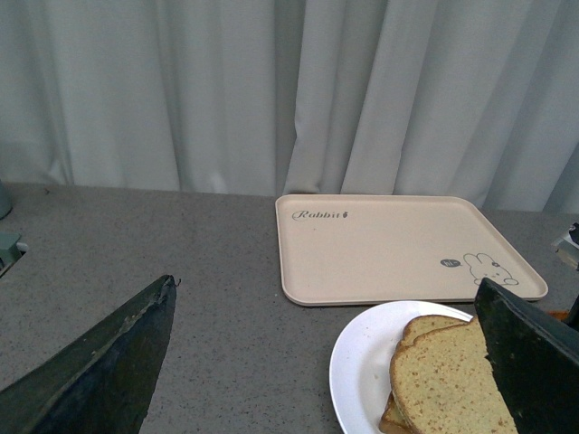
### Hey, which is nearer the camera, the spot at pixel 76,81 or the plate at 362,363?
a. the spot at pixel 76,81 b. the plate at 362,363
b. the plate at 362,363

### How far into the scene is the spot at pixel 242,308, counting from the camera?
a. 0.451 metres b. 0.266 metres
a. 0.451 metres

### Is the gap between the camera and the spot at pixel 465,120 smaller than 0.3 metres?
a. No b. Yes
a. No

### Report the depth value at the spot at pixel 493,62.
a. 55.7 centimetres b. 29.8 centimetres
a. 55.7 centimetres

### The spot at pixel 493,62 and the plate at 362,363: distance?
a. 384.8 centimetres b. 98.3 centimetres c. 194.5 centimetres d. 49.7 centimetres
d. 49.7 centimetres

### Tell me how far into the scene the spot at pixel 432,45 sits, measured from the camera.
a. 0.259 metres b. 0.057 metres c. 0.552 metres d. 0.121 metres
c. 0.552 metres

